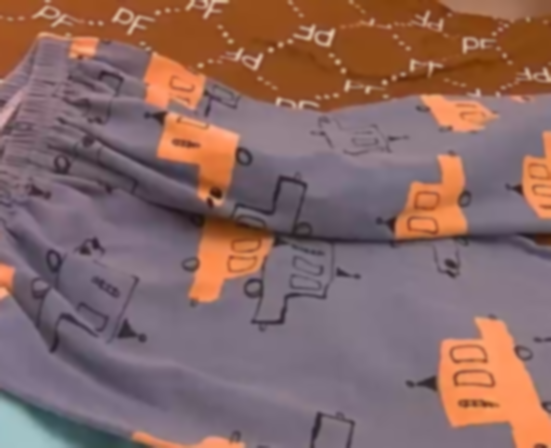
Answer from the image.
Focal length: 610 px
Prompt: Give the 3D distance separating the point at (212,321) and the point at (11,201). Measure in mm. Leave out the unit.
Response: 119

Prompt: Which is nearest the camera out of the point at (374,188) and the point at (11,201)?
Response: point at (11,201)

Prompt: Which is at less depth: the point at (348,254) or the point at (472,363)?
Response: point at (472,363)

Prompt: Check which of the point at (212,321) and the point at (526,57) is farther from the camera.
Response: point at (526,57)

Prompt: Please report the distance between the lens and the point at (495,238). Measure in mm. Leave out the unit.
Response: 343

